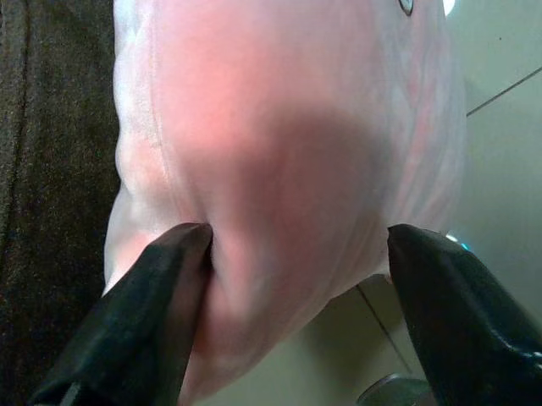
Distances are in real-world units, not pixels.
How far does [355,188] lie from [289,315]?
4.4cm

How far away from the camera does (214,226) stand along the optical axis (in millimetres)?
91

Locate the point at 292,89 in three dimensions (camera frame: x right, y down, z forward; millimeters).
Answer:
(5, -28, 84)

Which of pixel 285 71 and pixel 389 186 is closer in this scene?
pixel 285 71

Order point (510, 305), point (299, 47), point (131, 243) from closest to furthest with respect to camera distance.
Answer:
point (510, 305) < point (299, 47) < point (131, 243)

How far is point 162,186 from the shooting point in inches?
3.93

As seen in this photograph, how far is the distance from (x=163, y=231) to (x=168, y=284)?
0.123ft

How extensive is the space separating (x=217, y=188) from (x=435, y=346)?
0.062 metres

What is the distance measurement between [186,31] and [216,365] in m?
0.090

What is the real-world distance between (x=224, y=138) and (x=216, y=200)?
0.053 ft

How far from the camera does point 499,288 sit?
68 mm

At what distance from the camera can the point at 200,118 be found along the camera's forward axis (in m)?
0.087

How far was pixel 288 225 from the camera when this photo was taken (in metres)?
0.091

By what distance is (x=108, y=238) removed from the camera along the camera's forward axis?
0.124 meters

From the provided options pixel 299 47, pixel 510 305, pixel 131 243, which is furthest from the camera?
pixel 131 243

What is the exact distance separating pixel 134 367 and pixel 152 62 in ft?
0.245

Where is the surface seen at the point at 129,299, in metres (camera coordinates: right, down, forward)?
(-0.027, 0.018, 0.066)

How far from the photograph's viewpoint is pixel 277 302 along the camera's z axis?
0.099m

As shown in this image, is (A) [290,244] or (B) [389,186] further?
(B) [389,186]

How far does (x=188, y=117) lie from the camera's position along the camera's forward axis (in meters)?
0.089

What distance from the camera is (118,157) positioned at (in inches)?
4.35

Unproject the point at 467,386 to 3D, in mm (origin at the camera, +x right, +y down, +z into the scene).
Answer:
(37, 35, 66)
